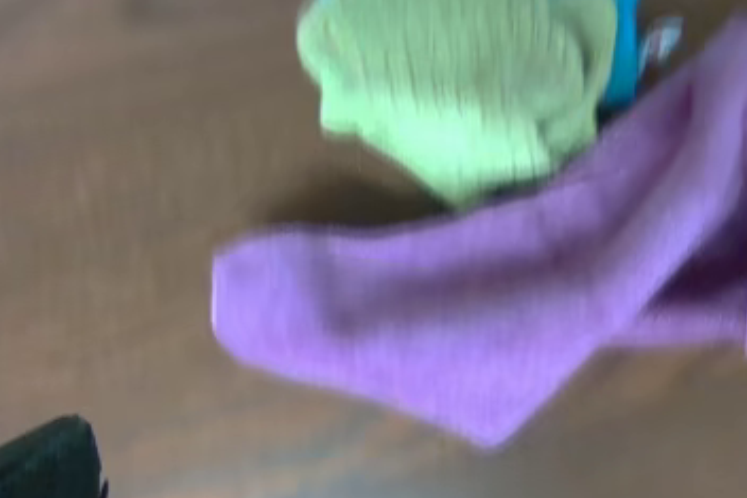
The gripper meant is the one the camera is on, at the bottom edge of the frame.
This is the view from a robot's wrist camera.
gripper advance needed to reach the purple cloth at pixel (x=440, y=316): 14.7 cm
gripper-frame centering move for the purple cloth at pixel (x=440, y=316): Right: 0.4 cm and down: 6.6 cm
